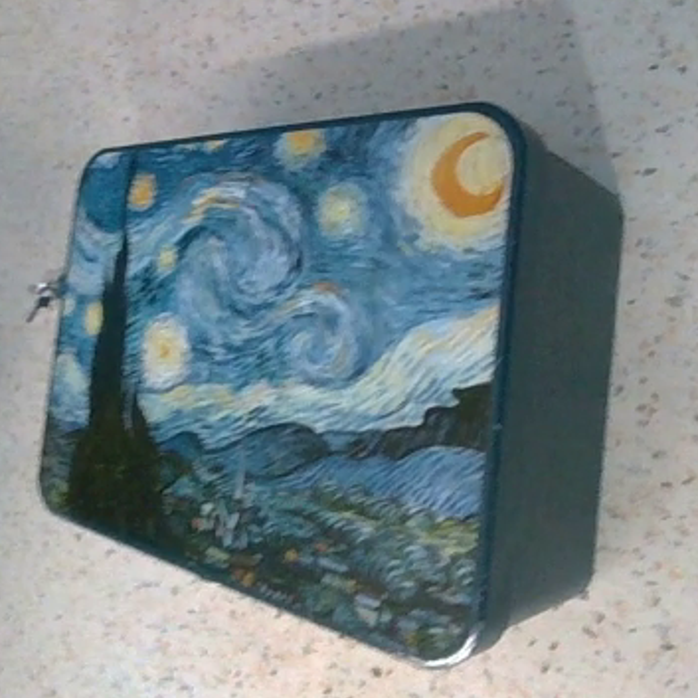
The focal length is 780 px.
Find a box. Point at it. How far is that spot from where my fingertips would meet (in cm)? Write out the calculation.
Where the fingertips would meet: at (332, 562), depth ~ 9.3 cm
Box: at (329, 380), depth ~ 19.7 cm
Forward = object depth - fingertip depth = 19.7 - 9.3 = 10.4 cm
Right of the fingertips ~ 0.1 cm
Down from the fingertips ~ -0.8 cm
Distance = sqrt(forward**2 + right**2 + down**2) = sqrt(10.4**2 + 0.1**2 + (-0.8)**2) = 10.4 cm
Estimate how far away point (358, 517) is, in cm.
18.5
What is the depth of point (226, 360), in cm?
22.1
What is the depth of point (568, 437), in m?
0.199
